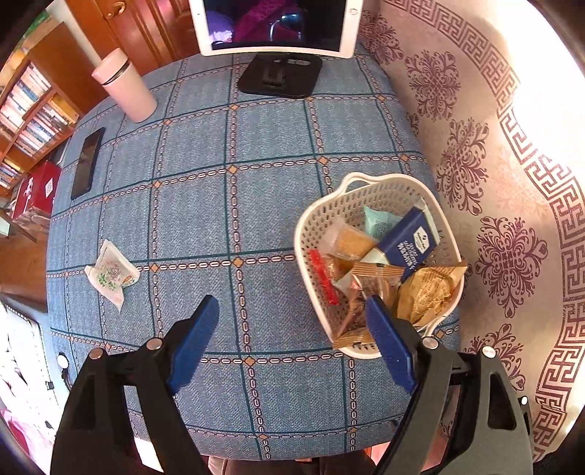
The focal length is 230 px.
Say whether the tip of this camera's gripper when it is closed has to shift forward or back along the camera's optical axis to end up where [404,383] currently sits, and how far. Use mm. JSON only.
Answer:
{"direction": "back", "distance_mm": 69}

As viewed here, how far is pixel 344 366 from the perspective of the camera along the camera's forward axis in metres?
0.244

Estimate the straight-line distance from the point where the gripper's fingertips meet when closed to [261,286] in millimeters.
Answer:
142

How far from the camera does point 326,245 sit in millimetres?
201

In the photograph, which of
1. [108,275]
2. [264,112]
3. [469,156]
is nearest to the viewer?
[469,156]

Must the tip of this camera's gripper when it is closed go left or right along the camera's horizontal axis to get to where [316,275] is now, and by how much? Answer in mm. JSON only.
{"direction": "right", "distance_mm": 24}

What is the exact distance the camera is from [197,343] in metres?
0.083

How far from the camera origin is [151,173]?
302 mm

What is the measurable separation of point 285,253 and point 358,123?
23.0 centimetres

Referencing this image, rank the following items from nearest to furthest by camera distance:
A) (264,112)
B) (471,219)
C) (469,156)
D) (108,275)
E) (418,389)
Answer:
(418,389) < (469,156) < (471,219) < (108,275) < (264,112)

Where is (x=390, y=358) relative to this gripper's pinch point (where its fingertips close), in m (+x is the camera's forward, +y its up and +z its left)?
(-0.054, -0.014, -0.041)

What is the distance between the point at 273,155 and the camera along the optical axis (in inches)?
11.78

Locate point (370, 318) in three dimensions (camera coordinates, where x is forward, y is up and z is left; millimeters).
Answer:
(104, -40, -40)

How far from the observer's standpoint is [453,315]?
23.3 cm

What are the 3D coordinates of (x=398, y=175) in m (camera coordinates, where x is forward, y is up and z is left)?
(0.212, 0.068, -0.115)

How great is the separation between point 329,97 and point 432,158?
19.8 cm

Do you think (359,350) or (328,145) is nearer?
(359,350)

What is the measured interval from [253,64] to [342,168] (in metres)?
0.286

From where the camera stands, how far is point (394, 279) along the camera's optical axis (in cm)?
19.4

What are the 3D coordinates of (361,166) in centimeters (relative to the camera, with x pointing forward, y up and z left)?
(29.3, 10.4, -9.9)

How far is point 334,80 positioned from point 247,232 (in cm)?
31.6

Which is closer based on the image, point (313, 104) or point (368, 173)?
point (368, 173)

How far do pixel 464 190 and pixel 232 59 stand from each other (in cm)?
48.2

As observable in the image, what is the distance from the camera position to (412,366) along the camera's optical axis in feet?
0.200

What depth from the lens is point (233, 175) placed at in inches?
11.62

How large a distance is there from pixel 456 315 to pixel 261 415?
298 mm
